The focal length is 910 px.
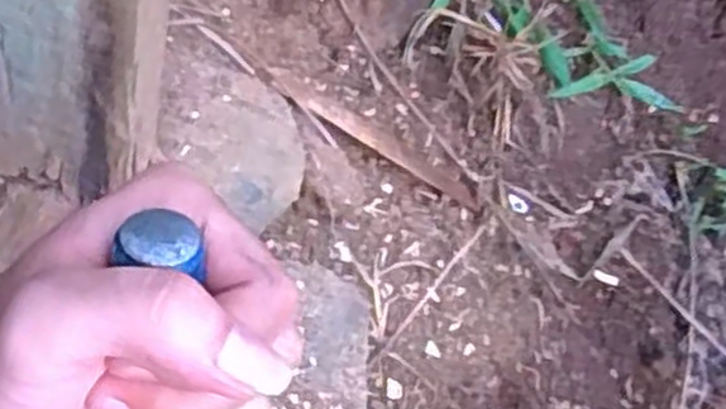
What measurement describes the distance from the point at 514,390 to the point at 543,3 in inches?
13.72

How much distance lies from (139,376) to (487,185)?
550mm

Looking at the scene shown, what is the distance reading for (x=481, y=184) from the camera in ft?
2.447

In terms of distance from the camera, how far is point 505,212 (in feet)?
2.468

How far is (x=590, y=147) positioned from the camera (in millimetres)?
851

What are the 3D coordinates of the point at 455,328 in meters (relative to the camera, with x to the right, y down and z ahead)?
(0.066, 0.090, 0.679)

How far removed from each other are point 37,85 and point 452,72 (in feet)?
1.394

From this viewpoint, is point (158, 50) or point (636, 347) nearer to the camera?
point (158, 50)

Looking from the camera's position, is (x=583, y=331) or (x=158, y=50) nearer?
(x=158, y=50)

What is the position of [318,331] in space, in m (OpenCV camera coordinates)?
(-0.027, 0.075, 0.538)

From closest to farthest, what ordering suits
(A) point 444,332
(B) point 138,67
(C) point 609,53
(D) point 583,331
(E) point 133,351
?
1. (E) point 133,351
2. (B) point 138,67
3. (A) point 444,332
4. (D) point 583,331
5. (C) point 609,53

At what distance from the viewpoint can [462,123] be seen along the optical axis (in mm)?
769

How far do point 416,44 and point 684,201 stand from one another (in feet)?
1.013

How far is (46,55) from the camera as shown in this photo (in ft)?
1.301

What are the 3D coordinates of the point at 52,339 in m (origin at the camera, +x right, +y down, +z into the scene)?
(-0.071, 0.031, 0.201)

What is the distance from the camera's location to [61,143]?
0.441 metres

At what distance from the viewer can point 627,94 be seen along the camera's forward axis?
864 mm

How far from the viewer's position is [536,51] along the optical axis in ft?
2.622

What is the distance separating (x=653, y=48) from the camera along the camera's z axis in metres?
0.916

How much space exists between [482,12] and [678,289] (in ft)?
0.964

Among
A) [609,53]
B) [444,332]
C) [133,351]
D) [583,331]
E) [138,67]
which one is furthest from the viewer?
[609,53]

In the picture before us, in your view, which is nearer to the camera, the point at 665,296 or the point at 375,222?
the point at 375,222

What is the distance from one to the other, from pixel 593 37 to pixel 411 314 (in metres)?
0.352
